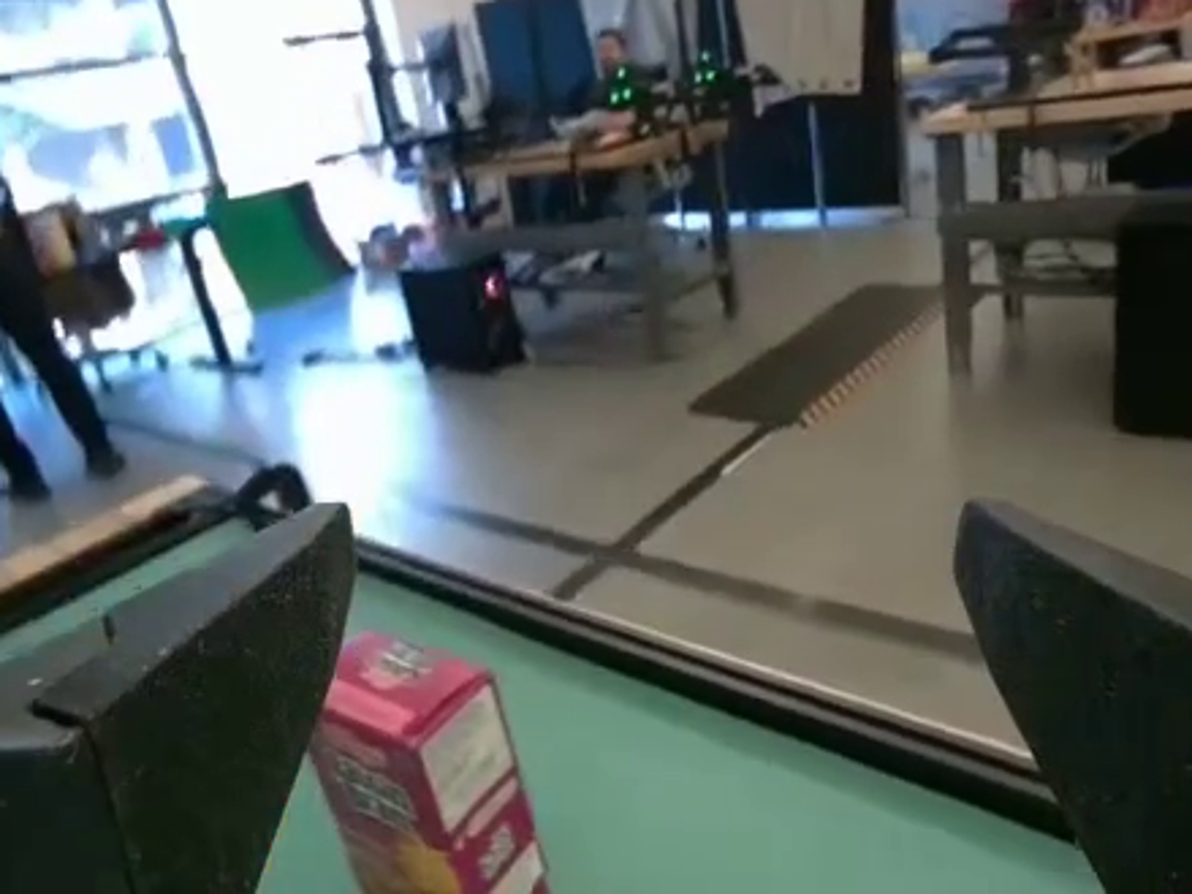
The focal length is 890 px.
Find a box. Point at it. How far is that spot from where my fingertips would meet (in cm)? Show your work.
Where the fingertips would meet: at (676, 554), depth ≈ 10.9 cm
Box: at (414, 743), depth ≈ 30.1 cm
Forward = object depth - fingertip depth = 30.1 - 10.9 = 19.2 cm
Right of the fingertips ≈ -7.1 cm
Down from the fingertips ≈ 9.7 cm
Total distance = √(forward² + right² + down²) = √(19.2² + (-7.1)² + 9.7²) = 22.7 cm
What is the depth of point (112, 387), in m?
4.570
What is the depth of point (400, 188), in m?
5.579
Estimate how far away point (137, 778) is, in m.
0.065
